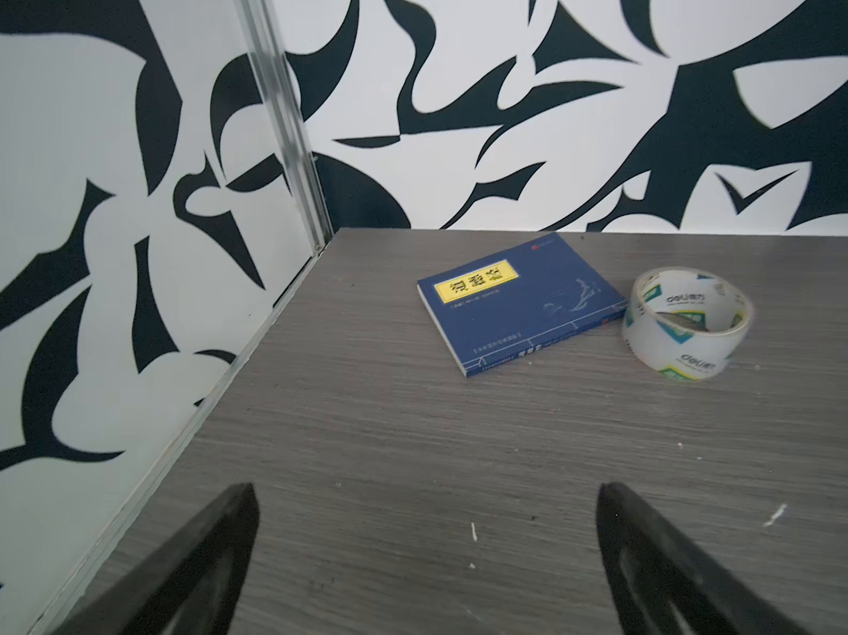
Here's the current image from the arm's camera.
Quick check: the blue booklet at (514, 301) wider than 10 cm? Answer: yes
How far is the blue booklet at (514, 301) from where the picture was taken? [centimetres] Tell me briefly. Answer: 37.4 cm from the camera.
